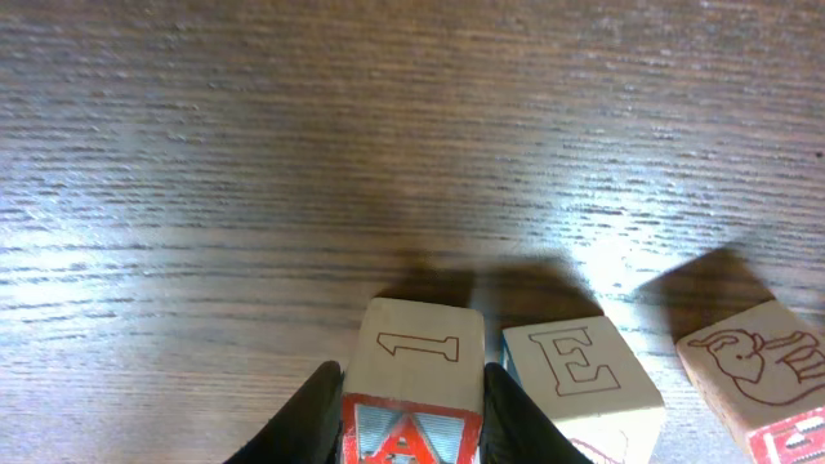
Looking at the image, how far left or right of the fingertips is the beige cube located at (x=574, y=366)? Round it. right by 4 centimeters
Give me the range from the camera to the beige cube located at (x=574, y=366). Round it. 10 centimeters
